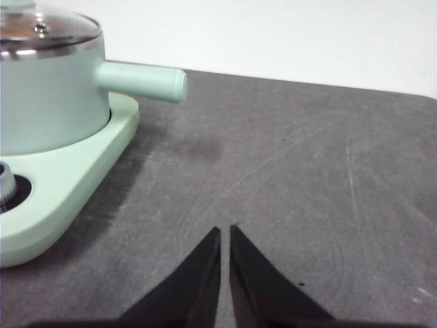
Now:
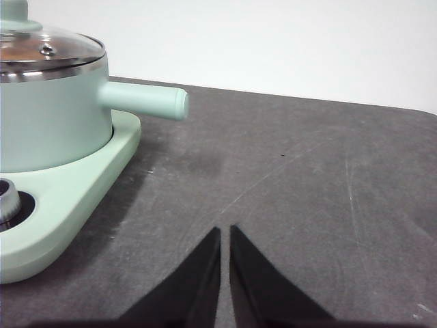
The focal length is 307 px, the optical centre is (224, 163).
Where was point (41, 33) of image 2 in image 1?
[35, 11]
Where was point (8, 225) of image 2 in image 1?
[4, 209]
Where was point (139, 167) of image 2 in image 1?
[138, 151]
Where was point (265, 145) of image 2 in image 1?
[265, 130]
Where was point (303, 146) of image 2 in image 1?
[304, 131]
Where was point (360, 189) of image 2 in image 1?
[360, 174]
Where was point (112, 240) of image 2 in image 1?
[111, 224]
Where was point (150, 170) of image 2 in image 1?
[149, 155]
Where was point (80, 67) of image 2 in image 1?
[75, 47]
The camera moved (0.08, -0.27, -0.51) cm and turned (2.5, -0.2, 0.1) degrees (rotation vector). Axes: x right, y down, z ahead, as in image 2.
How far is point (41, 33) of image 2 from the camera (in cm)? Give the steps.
Match in image 1: (35, 11)
Lens distortion: small
With the camera's turn undone = (35, 11) rotated by (-2.5, 0.2, -0.1) degrees = (40, 28)
Shift in y = 28 − 33 = -5 px, too small to triangulate
Depth by eye ≈ 27.8 cm
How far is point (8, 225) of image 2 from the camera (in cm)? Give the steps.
Match in image 1: (4, 209)
Lens distortion: small
With the camera's turn undone = (4, 209) rotated by (-2.5, 0.2, -0.1) degrees = (4, 223)
Shift in x = 4 − 8 = -4 px, too small to triangulate
Depth by eye ≈ 21.5 cm
